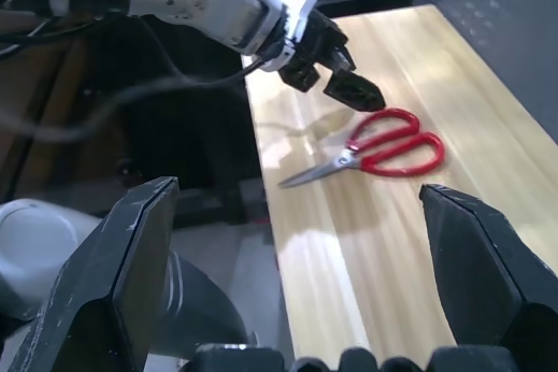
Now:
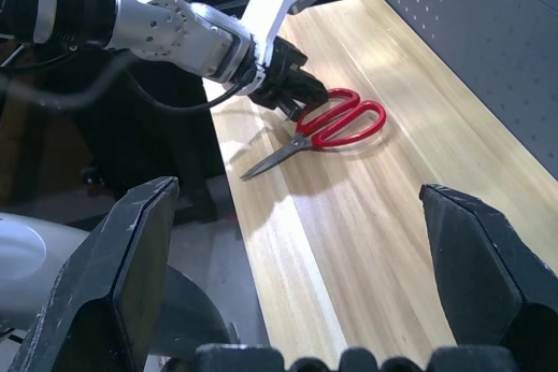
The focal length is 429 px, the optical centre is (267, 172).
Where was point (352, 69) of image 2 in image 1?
[402, 82]
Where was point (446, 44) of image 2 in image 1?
[506, 63]
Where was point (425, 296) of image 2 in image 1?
hidden
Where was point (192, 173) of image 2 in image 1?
[225, 173]
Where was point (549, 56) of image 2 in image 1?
out of view
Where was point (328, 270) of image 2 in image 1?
[363, 291]
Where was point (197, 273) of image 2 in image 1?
[222, 275]
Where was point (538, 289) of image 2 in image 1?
on the gripper
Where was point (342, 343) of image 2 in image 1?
hidden
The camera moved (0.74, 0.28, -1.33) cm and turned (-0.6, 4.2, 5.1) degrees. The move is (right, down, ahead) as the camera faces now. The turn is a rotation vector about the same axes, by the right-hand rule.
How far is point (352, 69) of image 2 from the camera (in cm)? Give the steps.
In image 1: (402, 82)
Lens distortion: small
With the camera's turn undone = (402, 82) rotated by (0.6, -4.2, -5.1) degrees = (360, 69)
Parallax in x = 360 − 352 = 8 px, too small to triangulate
Depth by eye ≈ 52.6 cm
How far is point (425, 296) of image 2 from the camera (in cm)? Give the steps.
In image 1: hidden, so can't triangulate
Depth by eye ≈ 32.5 cm
